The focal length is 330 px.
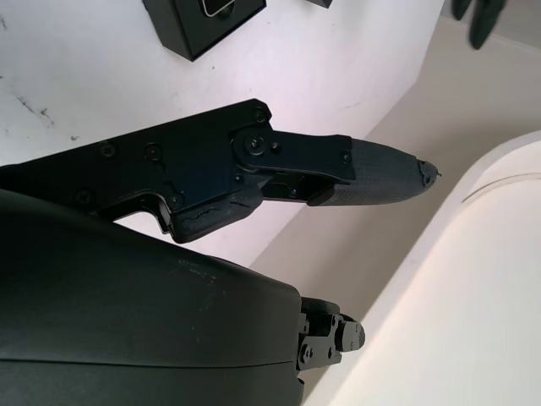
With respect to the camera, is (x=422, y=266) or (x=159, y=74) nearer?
(x=159, y=74)

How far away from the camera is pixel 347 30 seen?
0.510m

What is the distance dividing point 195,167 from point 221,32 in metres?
0.223

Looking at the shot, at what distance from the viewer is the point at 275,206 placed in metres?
0.727

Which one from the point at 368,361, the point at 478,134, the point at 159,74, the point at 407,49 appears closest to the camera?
the point at 159,74

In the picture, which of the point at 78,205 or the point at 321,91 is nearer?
the point at 78,205

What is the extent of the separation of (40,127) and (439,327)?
1023 millimetres

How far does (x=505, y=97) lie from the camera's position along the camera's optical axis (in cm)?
109.7

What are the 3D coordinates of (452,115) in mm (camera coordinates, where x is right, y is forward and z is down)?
(614, 1157, -310)

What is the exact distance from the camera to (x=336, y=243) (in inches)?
45.99

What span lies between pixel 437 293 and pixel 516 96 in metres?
0.698

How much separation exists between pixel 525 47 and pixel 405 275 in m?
0.896

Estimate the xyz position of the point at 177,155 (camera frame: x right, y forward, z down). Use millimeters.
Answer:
(-24, 80, -12)

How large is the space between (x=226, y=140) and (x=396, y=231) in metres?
1.157

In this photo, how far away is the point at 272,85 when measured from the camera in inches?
17.00

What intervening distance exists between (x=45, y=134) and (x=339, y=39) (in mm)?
425

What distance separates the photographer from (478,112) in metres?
1.131

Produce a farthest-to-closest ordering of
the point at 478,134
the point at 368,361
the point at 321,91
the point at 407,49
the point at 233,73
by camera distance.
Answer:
1. the point at 478,134
2. the point at 368,361
3. the point at 407,49
4. the point at 321,91
5. the point at 233,73

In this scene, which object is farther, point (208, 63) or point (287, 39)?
point (287, 39)

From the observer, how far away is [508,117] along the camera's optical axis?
1075mm

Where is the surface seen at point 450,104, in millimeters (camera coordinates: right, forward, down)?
(606, 1153, -347)

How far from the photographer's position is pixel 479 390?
832 mm

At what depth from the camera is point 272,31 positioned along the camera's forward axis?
0.372m
